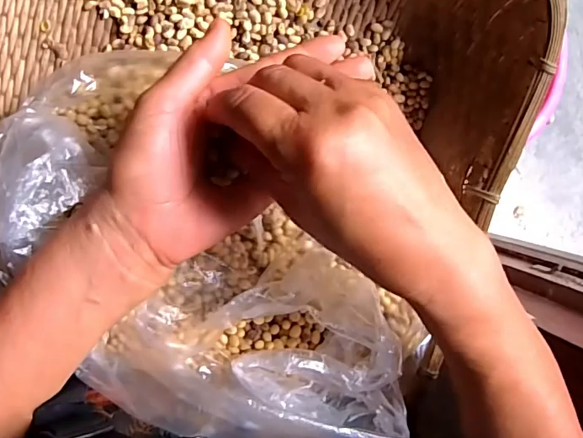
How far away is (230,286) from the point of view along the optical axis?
32.3 centimetres

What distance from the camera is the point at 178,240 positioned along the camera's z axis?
253mm

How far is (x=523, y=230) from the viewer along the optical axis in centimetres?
109.7

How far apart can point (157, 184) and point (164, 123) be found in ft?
0.095

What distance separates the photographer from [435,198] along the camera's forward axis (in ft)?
0.747

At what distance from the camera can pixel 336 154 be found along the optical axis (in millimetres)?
200

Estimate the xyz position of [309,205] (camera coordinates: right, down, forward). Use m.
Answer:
(0.007, -0.006, 0.209)

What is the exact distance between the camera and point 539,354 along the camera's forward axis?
0.870 ft

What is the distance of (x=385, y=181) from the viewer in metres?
0.210

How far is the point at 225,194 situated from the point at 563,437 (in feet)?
0.824

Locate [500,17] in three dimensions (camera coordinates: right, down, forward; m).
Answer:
(0.157, -0.147, 0.339)

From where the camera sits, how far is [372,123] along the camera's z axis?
0.207m

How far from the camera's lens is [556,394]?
273mm

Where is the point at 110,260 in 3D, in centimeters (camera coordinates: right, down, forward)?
(-8.8, 2.0, 24.3)
